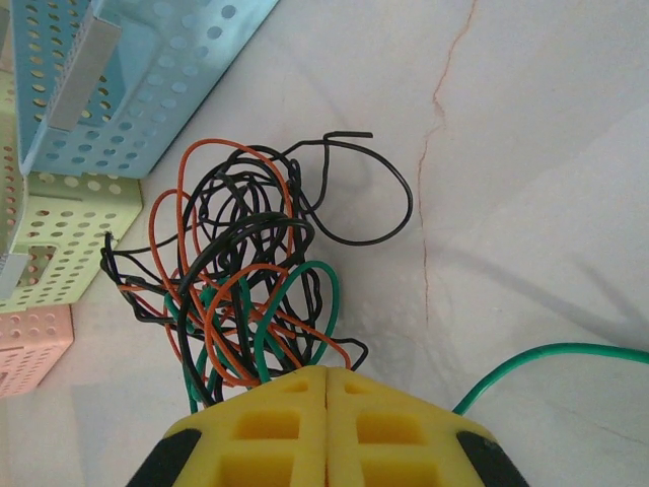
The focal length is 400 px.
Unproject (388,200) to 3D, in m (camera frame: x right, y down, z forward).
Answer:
(0.027, -0.018, 0.164)

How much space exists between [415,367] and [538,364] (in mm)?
44

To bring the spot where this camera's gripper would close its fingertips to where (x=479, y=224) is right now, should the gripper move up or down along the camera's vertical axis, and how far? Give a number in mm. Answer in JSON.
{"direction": "up", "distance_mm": 40}

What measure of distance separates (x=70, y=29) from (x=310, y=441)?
42.0cm

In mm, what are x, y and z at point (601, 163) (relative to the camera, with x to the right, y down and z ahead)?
(81, -23, 115)

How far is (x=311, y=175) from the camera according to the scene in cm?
19.6

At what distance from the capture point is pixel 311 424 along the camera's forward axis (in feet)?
0.216

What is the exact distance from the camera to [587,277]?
11.6 cm

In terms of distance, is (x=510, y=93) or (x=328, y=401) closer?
(x=328, y=401)

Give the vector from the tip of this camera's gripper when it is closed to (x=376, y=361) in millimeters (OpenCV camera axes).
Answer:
(21, 15, 71)

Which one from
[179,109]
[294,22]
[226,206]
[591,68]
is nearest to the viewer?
[591,68]

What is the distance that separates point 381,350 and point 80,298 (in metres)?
0.394

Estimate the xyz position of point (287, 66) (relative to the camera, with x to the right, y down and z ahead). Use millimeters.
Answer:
(-19, -95, 213)

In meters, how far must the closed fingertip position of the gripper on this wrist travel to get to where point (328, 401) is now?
0.021

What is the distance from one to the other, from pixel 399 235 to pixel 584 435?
0.087 metres

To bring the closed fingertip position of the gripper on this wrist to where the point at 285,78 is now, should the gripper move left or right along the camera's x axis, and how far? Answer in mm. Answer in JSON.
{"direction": "left", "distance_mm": 21}

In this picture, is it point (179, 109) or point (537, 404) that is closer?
point (537, 404)

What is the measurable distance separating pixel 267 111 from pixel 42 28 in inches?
9.82

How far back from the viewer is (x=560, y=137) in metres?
0.122

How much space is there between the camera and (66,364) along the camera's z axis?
456mm

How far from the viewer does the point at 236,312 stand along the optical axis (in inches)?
5.31

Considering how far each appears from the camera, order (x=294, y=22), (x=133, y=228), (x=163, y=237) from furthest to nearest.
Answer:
(x=133, y=228) > (x=163, y=237) > (x=294, y=22)

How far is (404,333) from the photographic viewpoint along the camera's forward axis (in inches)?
6.17

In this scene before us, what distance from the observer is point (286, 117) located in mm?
211

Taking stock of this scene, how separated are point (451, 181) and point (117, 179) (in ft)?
0.895

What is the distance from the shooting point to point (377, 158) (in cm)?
16.9
